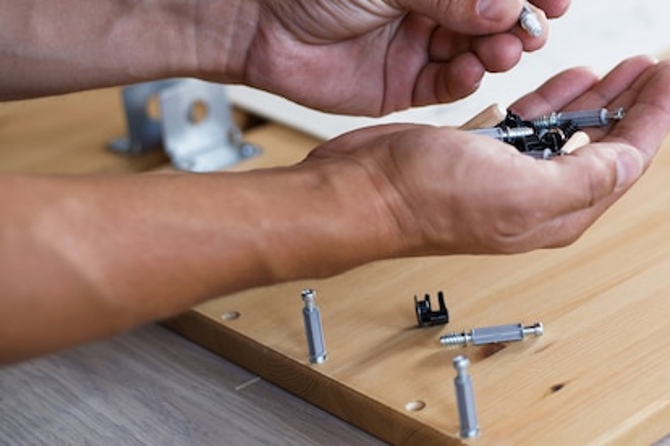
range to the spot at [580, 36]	129.9 cm
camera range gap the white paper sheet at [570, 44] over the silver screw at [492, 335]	31.6 cm
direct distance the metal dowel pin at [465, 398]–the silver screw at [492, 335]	7.1 cm
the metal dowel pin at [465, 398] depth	90.3 cm
